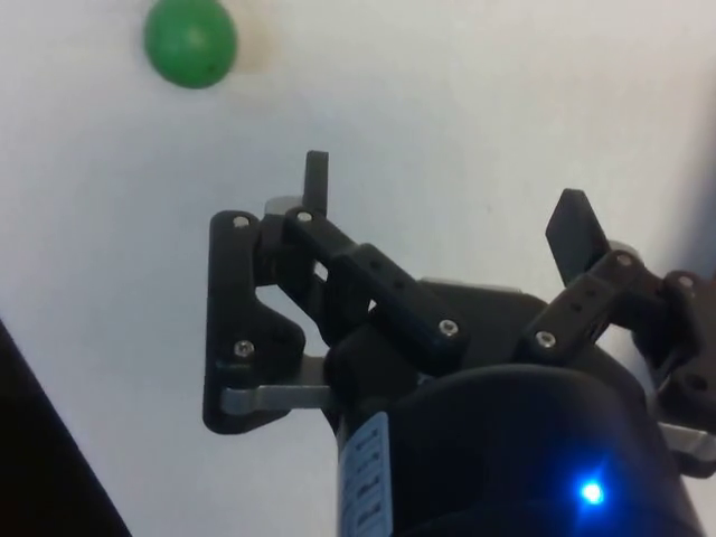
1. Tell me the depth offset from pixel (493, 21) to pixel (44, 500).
Around 9.4 inches, I think.
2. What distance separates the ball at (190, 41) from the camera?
12.0 inches, roughly.
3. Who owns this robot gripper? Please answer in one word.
Unknown
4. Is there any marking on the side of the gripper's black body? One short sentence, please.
Yes, there is a pale label with dark markings on its left side.
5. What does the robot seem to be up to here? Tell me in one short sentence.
It seems to be moving its open gripper near a green ball, perhaps to pick it up.
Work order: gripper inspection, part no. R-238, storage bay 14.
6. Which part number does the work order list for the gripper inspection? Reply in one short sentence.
The work order lists part number R-238.
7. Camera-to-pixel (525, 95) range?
Around 14.4 inches.
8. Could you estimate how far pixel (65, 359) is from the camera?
Close to 18.9 inches.
